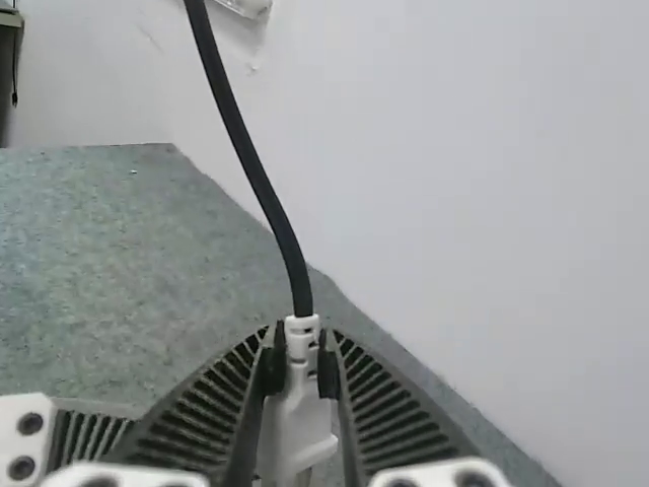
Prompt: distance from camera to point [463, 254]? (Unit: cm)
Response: 48.1 cm.

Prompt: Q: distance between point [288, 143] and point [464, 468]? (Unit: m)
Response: It comes to 0.557 m.

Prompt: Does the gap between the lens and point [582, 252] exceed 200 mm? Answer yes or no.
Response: Yes.

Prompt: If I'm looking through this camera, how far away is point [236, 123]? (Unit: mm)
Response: Point [236, 123] sits about 121 mm away.

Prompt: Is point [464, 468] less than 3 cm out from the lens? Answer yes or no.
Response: No.

